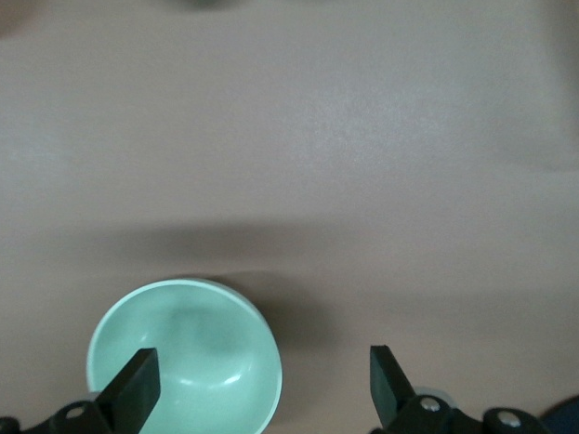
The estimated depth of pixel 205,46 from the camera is 270 mm.
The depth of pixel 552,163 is 269 mm.
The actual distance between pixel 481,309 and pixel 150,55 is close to 324 mm.
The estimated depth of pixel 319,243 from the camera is 281 mm.
